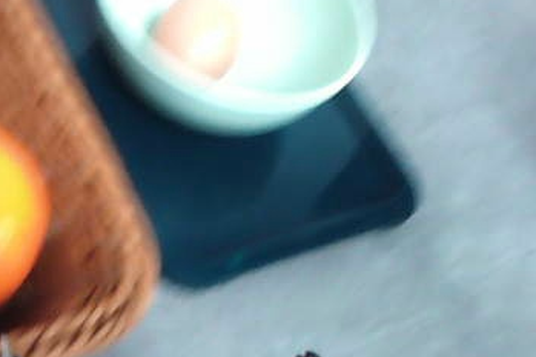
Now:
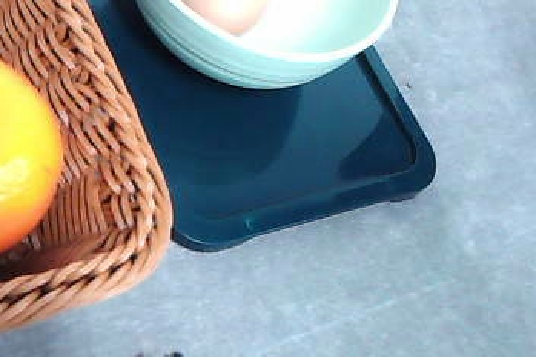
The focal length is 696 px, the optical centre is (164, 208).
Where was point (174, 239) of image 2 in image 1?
[162, 284]
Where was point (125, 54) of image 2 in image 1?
[105, 102]
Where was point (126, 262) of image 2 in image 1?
[114, 314]
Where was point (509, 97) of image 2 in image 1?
[489, 120]
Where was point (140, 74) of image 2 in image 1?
[123, 120]
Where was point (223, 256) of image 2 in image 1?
[211, 297]
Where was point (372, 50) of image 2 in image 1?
[352, 81]
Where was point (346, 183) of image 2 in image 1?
[331, 216]
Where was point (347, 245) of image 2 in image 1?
[336, 278]
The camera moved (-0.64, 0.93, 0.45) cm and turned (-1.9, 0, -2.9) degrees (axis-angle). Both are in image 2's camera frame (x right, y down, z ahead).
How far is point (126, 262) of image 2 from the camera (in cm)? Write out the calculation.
Match in image 1: (114, 314)
Lens distortion: small
Without the rotation = (114, 314) rotated by (1.9, 0, 2.9) degrees = (110, 288)
Shift in y = 288 - 262 = 26 px
Pixels from centre = 288 - 208 = 80 px
Depth = (focal length * move down - pixels from centre * move ahead) / shift = (696 * 0.93 - 80 * 0.45) / 26 = (647.28 - 36) / 26 = 611.28 / 26 = 23.5 cm
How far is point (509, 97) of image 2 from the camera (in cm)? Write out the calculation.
Match in image 1: (489, 120)
Lens distortion: small
Without the rotation = (489, 120) rotated by (1.9, 0, 2.9) degrees = (495, 113)
Shift in y = 113 - 97 = 16 px
Pixels from centre = 113 - 208 = -95 px
Depth = (focal length * move down - pixels from centre * move ahead) / shift = (696 * 0.93 - (-95) * 0.45) / 16 = (647.28 - (-42.75)) / 16 = 690.03 / 16 = 43.1 cm
